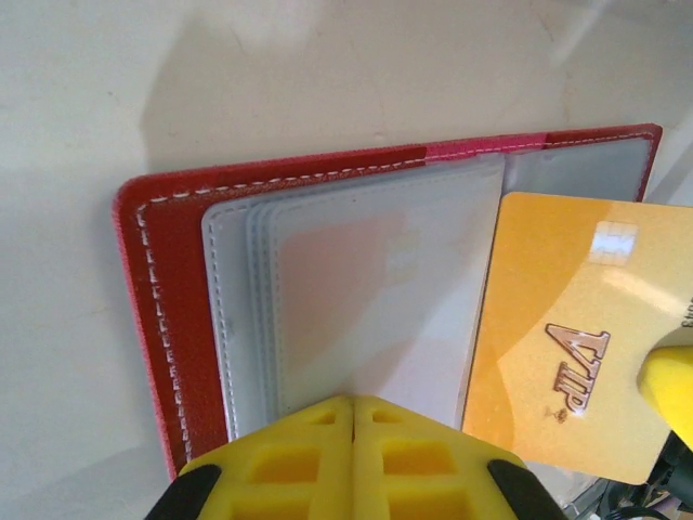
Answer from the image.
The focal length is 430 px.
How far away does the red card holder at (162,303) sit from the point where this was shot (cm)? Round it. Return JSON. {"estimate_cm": 6}
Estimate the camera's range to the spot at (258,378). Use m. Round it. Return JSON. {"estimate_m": 0.08}
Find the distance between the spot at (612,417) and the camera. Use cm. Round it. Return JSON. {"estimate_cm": 11}
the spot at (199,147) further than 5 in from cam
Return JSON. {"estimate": false}
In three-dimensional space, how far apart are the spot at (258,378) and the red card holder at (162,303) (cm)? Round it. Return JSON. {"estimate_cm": 2}
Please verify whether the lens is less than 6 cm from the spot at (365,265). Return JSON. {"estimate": false}
